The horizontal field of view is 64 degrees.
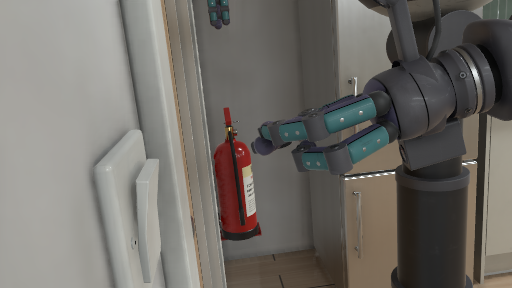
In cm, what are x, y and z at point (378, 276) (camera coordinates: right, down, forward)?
(54.9, 59.4, 184.3)

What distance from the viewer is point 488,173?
1904mm

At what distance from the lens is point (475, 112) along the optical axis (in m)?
0.213

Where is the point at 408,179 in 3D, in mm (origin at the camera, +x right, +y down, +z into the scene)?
(243, 57, 656)

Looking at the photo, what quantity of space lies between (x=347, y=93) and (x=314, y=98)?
0.420m

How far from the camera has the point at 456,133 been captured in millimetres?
220

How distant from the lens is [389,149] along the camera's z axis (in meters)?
1.711

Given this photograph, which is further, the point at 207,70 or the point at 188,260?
the point at 207,70

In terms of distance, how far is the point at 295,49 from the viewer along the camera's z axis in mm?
2249

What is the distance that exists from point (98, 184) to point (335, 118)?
112 mm

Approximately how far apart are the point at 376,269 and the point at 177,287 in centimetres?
168.2

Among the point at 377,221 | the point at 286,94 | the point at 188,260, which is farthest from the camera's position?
the point at 286,94

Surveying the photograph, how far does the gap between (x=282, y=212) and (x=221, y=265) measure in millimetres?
1093

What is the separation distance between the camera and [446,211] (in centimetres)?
64.2

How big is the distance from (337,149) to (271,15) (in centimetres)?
212.2

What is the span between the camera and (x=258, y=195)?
7.927ft

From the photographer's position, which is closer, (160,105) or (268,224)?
(160,105)

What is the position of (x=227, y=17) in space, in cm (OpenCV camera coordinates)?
(-3.6, -16.0, 52.1)

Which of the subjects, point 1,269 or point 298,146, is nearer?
point 1,269

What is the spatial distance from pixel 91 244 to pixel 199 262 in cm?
123.6

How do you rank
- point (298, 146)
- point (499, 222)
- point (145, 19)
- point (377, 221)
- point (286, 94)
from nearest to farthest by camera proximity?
point (298, 146), point (145, 19), point (377, 221), point (499, 222), point (286, 94)

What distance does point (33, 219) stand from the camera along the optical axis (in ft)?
0.395

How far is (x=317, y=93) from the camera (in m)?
1.980
